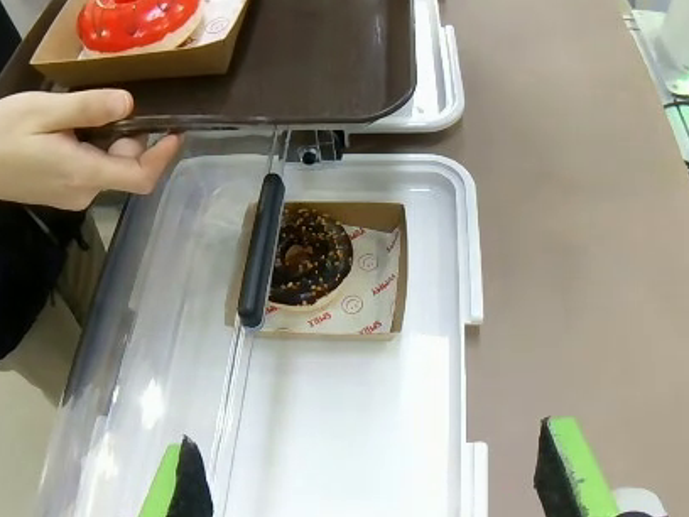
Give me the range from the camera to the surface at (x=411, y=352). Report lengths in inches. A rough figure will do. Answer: Looks like 19 inches.
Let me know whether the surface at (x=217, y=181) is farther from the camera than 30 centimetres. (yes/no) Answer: yes
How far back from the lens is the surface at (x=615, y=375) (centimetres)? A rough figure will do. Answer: The surface at (x=615, y=375) sits about 47 centimetres away.
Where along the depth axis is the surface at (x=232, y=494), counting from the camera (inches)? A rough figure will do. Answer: It's roughly 17 inches from the lens.
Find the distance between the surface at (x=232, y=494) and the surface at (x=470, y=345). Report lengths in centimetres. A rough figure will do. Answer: About 22 centimetres apart.
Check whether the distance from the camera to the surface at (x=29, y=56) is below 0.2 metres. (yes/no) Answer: no
